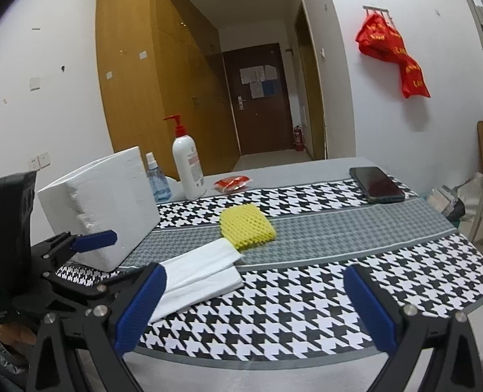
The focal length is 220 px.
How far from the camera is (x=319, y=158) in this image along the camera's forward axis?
277.5 centimetres

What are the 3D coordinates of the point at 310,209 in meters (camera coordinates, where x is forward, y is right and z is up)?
(0.347, 0.116, -0.023)

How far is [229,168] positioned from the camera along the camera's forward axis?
10.165ft

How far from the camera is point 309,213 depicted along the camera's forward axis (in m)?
0.337

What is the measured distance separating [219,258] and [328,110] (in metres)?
1.859

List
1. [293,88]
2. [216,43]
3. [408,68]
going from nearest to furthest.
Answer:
[408,68] → [216,43] → [293,88]

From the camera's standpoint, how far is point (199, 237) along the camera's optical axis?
0.339 m

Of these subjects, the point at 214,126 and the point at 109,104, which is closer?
the point at 109,104

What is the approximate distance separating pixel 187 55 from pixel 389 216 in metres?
2.274

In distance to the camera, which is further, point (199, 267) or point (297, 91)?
point (297, 91)

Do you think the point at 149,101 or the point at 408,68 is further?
the point at 149,101

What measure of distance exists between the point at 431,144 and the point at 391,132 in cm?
40.2

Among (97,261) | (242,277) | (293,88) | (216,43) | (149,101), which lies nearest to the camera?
(242,277)

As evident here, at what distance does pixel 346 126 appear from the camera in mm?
1340

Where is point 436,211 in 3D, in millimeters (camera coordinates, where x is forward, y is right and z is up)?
(245, 325, -23)

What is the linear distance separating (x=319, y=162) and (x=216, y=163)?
6.732 feet

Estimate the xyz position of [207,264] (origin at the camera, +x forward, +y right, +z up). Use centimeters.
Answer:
(25.9, -4.4, -8.6)

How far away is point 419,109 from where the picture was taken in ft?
3.265

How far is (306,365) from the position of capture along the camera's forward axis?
0.406 ft

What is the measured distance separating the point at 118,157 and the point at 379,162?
1471 mm

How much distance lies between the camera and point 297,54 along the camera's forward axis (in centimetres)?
253.1

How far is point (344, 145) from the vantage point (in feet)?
4.746

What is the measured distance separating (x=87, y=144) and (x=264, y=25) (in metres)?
3.530
